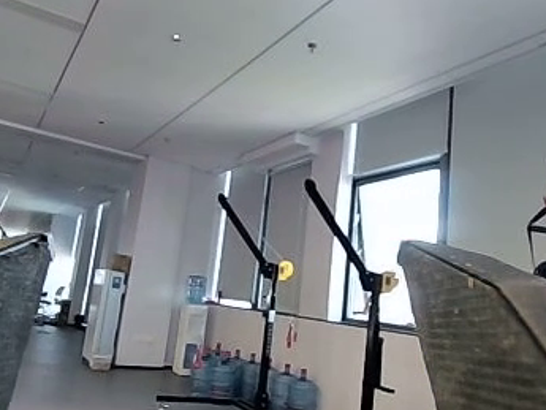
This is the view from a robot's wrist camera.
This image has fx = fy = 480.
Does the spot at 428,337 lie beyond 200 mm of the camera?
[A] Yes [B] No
[B]
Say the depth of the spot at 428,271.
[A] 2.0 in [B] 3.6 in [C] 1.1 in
[B]
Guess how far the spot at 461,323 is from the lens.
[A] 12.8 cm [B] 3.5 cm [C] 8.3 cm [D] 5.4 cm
[C]
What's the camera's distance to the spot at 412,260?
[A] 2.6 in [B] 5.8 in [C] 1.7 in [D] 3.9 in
[D]
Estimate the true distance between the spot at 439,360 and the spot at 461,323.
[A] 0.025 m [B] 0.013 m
[B]
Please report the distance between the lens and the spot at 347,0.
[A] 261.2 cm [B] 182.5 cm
[A]
